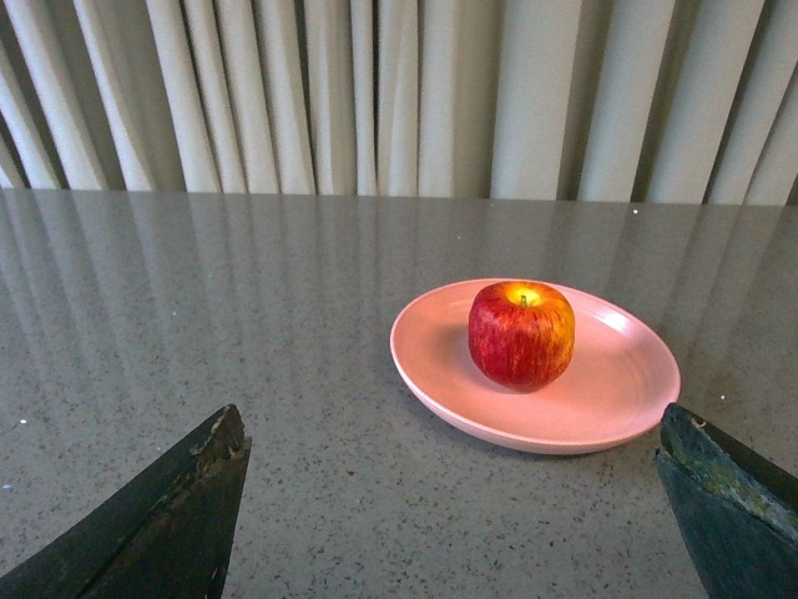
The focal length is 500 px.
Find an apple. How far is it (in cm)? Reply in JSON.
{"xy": [521, 323], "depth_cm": 30.2}
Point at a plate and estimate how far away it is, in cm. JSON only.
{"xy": [611, 396], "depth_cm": 33.5}
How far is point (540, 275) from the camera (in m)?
0.51
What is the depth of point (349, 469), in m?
0.28
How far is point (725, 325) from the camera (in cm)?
43.2
